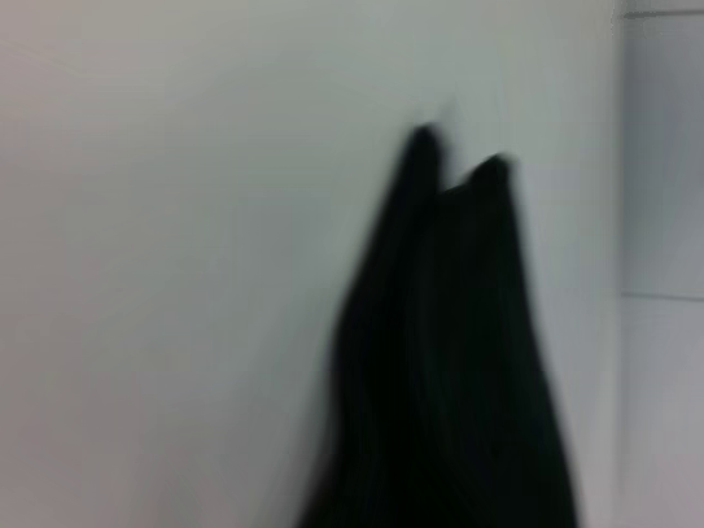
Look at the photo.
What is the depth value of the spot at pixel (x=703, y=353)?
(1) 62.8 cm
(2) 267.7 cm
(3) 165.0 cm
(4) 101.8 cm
4
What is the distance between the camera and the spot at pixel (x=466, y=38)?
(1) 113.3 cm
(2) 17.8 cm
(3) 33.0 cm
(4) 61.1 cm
3
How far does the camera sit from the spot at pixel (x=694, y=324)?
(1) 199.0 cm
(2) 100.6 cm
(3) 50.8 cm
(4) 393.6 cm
2
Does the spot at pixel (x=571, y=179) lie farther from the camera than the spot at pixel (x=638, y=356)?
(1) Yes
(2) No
2
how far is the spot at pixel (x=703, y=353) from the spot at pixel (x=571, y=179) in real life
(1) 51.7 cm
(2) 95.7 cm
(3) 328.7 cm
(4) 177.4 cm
1
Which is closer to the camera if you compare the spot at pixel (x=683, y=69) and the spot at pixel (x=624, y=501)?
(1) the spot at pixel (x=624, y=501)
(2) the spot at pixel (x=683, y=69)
2
